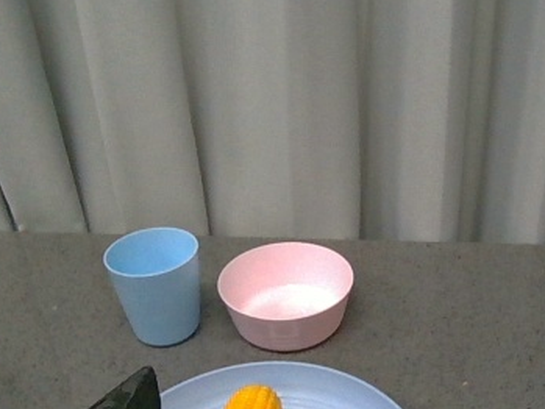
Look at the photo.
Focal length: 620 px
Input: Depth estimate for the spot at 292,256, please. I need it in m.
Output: Maybe 0.609 metres.
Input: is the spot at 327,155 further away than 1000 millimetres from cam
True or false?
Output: False
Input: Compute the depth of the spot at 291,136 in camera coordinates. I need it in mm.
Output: The camera is 641 millimetres from the spot at 291,136.
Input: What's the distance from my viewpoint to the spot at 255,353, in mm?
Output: Its depth is about 533 millimetres.
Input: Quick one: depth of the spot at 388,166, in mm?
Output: Looks like 675 millimetres.
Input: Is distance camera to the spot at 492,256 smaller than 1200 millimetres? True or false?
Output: True
